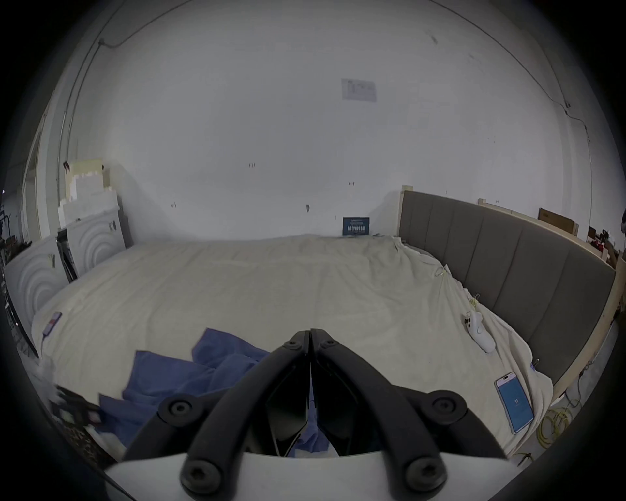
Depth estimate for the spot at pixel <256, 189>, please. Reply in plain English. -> The depth is 1068 millimeters.
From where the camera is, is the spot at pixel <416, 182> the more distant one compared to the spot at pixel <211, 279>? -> Yes.
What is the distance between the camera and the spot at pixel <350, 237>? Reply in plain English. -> The camera is 1116 millimeters from the spot at pixel <350, 237>.
